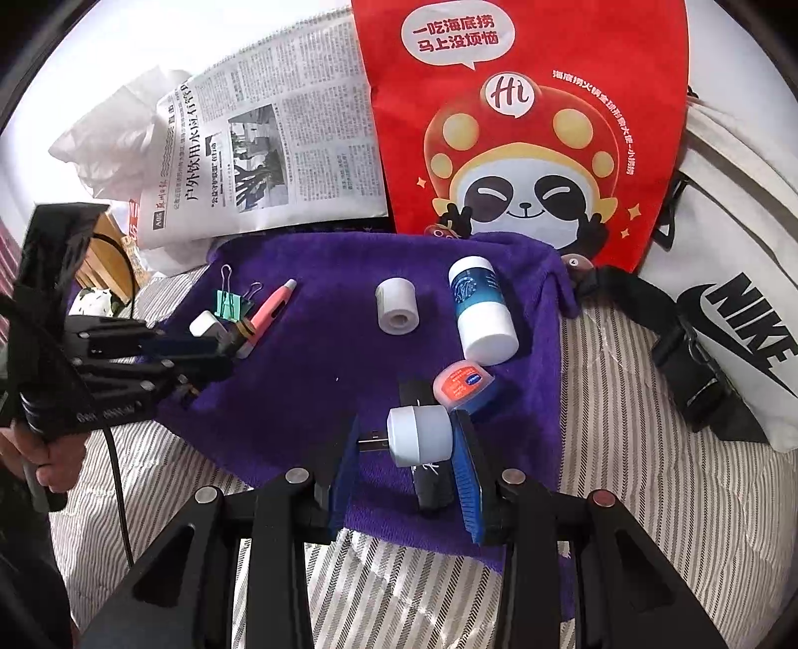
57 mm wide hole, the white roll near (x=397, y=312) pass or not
Yes.
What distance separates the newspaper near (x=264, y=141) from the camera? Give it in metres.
About 0.22 m.
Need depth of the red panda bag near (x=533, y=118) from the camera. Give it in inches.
About 6 in.
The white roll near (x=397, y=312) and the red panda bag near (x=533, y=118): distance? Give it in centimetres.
About 17 cm.
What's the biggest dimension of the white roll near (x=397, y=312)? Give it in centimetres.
About 4 cm.
